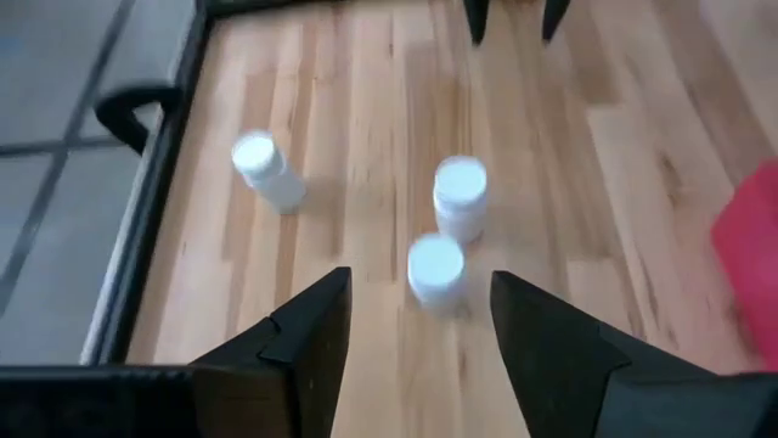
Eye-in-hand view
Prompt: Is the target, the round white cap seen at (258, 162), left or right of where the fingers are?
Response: left

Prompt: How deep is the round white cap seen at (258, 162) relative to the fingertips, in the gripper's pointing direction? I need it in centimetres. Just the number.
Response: 20.6

